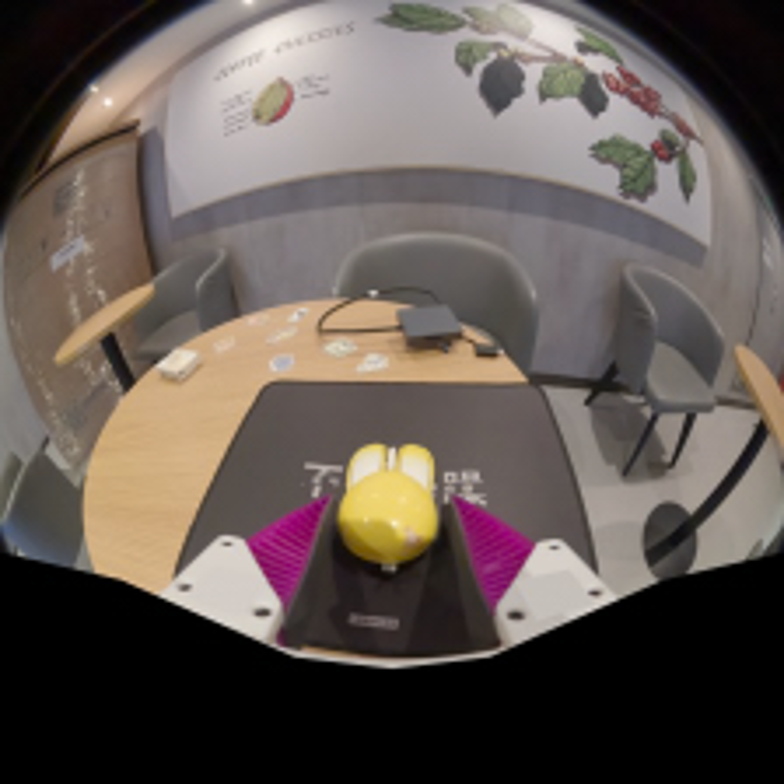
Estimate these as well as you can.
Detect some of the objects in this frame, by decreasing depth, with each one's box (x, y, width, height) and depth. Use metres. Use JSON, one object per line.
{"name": "gray chair", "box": [133, 248, 105, 112], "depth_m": 1.530}
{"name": "gray chair", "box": [332, 231, 207, 140], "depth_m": 0.992}
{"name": "white sticker", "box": [326, 340, 31, 17], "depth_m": 0.383}
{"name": "white sticker", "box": [270, 354, 24, 17], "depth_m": 0.366}
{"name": "white sticker", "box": [357, 354, 31, 17], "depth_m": 0.355}
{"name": "black cable", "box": [458, 332, 46, 25], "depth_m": 0.352}
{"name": "small white box", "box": [158, 350, 42, 32], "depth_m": 0.348}
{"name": "black desk mat", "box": [178, 382, 417, 188], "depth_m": 0.240}

